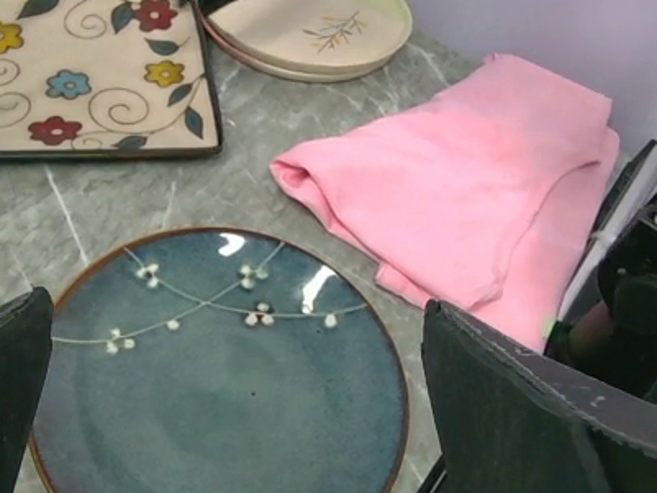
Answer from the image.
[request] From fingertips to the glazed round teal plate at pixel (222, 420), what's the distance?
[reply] about 23 cm
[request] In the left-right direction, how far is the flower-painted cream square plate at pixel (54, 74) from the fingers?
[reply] left by 17 cm
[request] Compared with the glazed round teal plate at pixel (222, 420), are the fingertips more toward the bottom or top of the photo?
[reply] top
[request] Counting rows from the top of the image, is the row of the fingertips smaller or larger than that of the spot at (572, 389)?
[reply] smaller
